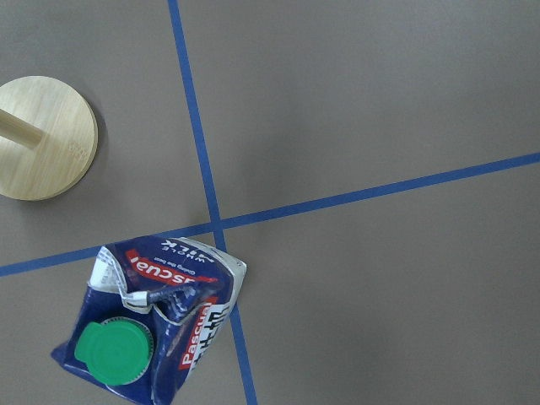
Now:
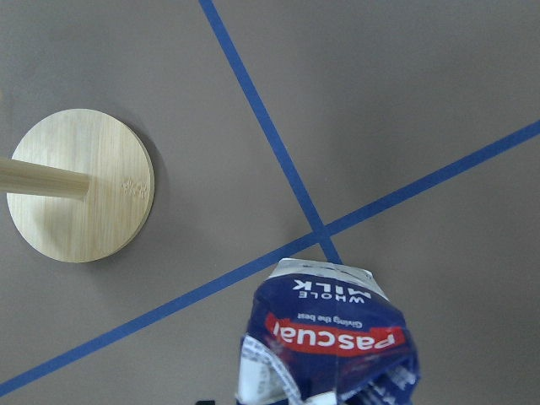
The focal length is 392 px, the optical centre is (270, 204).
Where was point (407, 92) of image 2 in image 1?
[308, 136]
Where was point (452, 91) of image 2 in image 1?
[341, 145]
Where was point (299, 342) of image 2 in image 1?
[147, 272]
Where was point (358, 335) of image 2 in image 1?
[188, 277]
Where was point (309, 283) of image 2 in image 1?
[174, 244]
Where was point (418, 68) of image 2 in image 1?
[321, 121]
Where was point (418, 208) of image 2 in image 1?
[293, 225]
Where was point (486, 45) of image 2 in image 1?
[373, 119]
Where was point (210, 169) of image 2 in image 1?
[144, 153]
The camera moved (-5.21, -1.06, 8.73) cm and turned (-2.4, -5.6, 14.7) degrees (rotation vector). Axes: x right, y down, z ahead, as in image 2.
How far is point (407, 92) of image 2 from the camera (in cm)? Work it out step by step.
Match in image 1: (308, 136)
Lens distortion: small
Corrected for the turn = (308, 136) rotated by (2.4, 5.6, -14.7) degrees = (326, 106)
Disparity in x = 326 - 407 = -81 px
Pixels from centre = 326 - 270 = 56 px
Depth = (focal length * move right - pixels from centre * move ahead) / disparity = (392 * (-5.21) - 56 * 8.73) / (-81) = (-2042.32 - 488.88) / (-81) = -2531.2 / (-81) = 31.2 cm
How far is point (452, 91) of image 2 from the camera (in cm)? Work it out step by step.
Match in image 1: (341, 145)
Lens distortion: small
Corrected for the turn = (341, 145) rotated by (2.4, 5.6, -14.7) degrees = (362, 105)
Disparity in x = 362 - 452 = -90 px
Pixels from centre = 362 - 270 = 92 px
Depth = (focal length * move right - pixels from centre * move ahead) / disparity = (392 * (-5.21) - 92 * 8.73) / (-90) = (-2042.32 - 803.16) / (-90) = -2845.48 / (-90) = 31.6 cm
